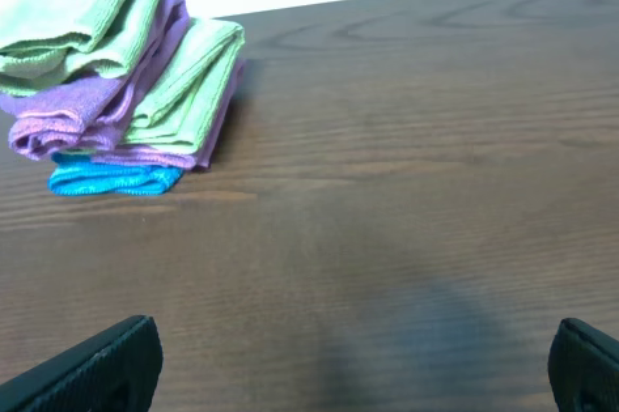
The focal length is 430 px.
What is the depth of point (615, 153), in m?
0.32
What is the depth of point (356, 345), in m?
0.23
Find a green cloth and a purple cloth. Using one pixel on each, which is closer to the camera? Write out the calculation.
Green cloth: at (178, 107), depth ~ 32.0 cm
Purple cloth: at (76, 115), depth ~ 26.4 cm
Comparison: 26.4 < 32.0
Closer: purple cloth
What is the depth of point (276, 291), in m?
0.26
